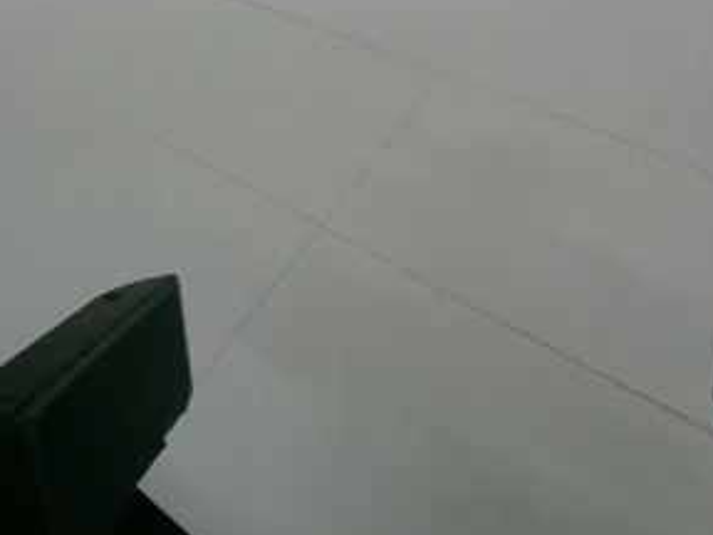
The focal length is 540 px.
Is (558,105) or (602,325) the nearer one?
(602,325)

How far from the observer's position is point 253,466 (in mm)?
176

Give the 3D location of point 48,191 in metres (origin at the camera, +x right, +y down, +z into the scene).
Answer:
(-0.135, -0.033, 0.248)

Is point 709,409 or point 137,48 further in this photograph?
point 137,48

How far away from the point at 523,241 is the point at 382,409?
0.079 metres

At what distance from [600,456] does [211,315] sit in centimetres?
14.1

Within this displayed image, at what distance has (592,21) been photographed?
0.240m

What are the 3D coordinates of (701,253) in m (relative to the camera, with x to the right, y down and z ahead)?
(0.121, -0.005, 0.179)

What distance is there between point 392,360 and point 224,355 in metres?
0.060

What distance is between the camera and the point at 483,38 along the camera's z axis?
0.246 m

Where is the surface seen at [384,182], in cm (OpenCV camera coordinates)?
(1.2, -3.5, 21.8)

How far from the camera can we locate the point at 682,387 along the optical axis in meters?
0.161

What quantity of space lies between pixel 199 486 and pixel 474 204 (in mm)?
138

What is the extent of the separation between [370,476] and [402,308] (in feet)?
0.188

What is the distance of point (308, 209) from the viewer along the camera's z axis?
0.717 ft

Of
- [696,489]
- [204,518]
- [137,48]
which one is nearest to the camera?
[696,489]

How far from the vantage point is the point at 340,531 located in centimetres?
16.2

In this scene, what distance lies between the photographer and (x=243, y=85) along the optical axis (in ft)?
0.848

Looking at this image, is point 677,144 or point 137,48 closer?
point 677,144

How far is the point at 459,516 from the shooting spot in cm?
15.7

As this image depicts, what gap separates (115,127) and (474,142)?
166 millimetres

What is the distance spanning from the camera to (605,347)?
17.1 centimetres

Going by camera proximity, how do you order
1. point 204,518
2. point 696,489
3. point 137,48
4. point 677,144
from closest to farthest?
point 696,489, point 204,518, point 677,144, point 137,48
